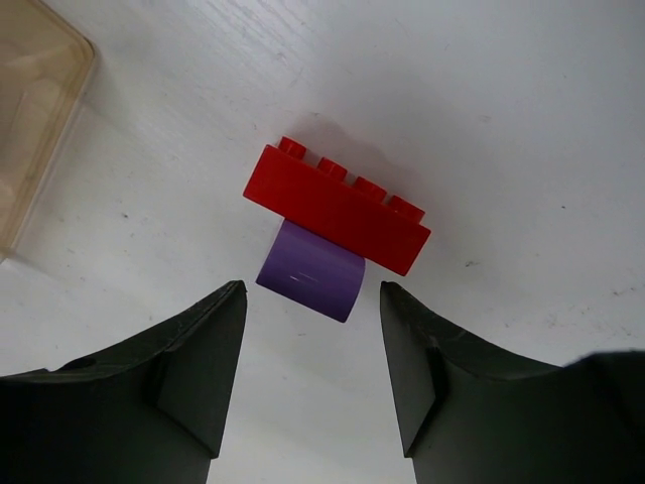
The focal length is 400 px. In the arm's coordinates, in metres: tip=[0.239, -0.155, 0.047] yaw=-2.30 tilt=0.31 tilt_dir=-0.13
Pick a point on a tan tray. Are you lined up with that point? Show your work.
Tan tray: at (45, 55)
Going straight down, the gripper lands at: (326, 235)
Error right in the image ≈ -0.107 m
Error up in the image ≈ 0.073 m
Image right, in the arm's axes = (cos(yaw), sin(yaw)) = (cos(-2.30), sin(-2.30)) = (-0.666, -0.746)
Image up, in the arm's axes = (-sin(yaw), cos(yaw)) = (0.746, -0.666)
Move = error right × image right + error up × image up = -0.107 × (-0.666, -0.746) + 0.073 × (0.746, -0.666) = (0.126, 0.031) m
Goal = tip + move = (0.239, -0.155) + (0.126, 0.031) = (0.365, -0.124) m
Length of the move = √(0.126² + 0.031²) = 0.130 m
Lined up (within 0.02 m)? 0.130 ≥ 0.02, so no
